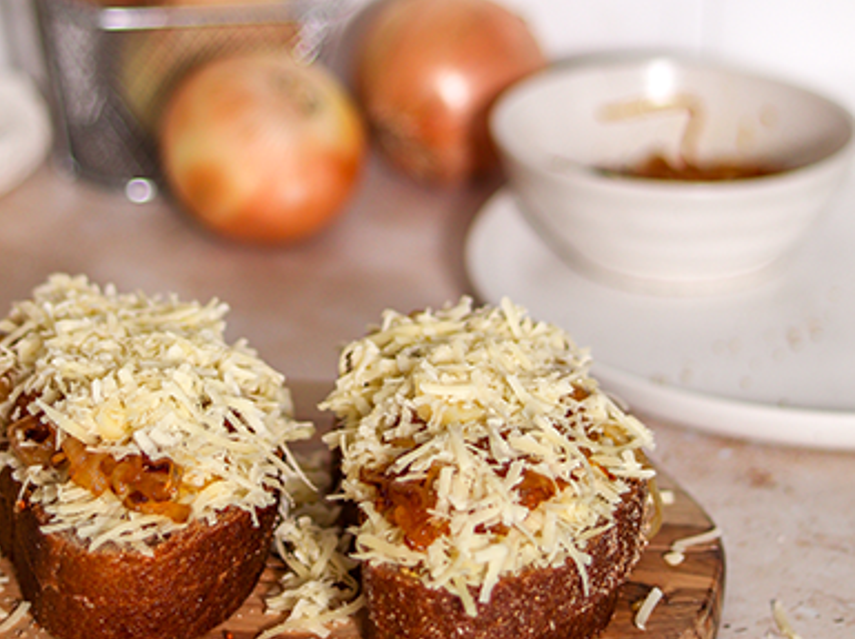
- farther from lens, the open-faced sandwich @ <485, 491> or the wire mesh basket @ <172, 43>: wire mesh basket
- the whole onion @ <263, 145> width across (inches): 3
